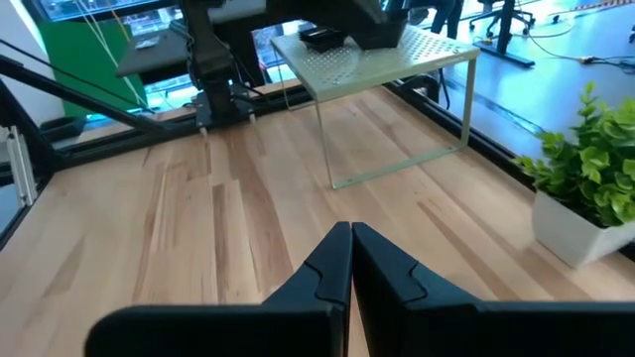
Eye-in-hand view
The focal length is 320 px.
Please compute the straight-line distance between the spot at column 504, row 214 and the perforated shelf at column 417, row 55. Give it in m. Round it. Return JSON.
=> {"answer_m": 0.23}
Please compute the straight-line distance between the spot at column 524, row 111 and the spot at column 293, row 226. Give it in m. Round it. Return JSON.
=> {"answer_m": 2.35}
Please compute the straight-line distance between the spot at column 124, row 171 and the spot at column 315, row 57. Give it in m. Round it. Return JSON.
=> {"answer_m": 0.42}
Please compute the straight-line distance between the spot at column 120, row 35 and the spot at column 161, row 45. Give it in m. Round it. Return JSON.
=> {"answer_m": 1.97}
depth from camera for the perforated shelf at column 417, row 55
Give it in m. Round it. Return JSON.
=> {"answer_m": 0.43}
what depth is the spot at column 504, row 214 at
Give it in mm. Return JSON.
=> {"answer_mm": 387}
